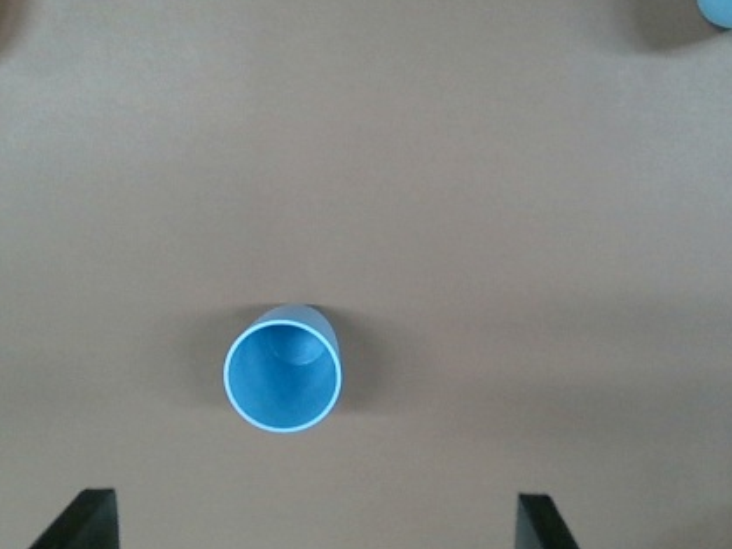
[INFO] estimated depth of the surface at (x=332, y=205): 0.533 metres
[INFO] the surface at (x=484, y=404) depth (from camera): 0.561 metres
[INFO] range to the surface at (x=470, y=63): 0.513 metres
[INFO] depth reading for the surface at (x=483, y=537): 0.582 metres
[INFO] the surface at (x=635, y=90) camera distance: 0.515 metres
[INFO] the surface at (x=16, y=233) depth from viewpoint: 0.539 metres
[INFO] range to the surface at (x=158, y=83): 0.518 metres
